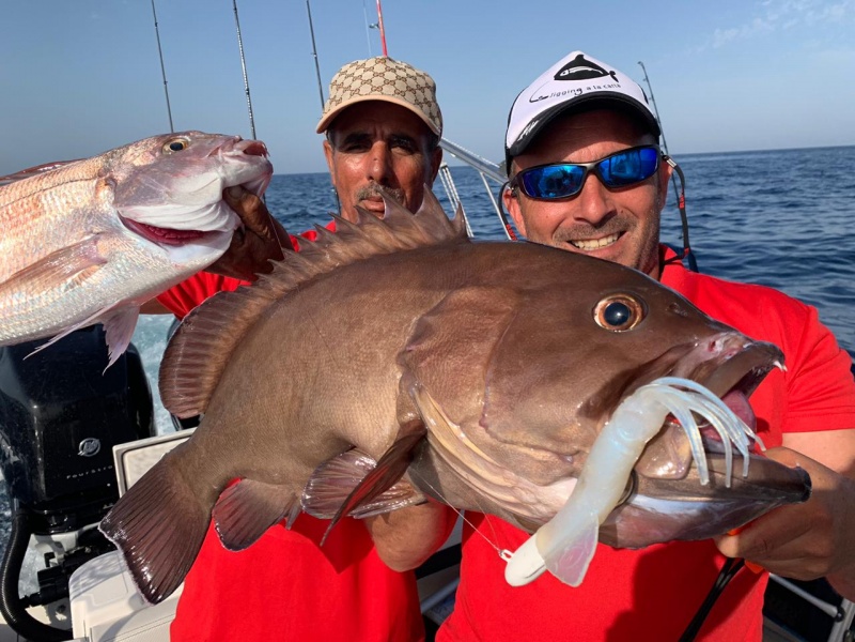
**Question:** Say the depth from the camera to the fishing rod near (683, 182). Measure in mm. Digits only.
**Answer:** 1085

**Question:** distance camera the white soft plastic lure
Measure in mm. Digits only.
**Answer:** 518

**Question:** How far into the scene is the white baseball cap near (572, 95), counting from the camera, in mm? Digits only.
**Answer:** 908

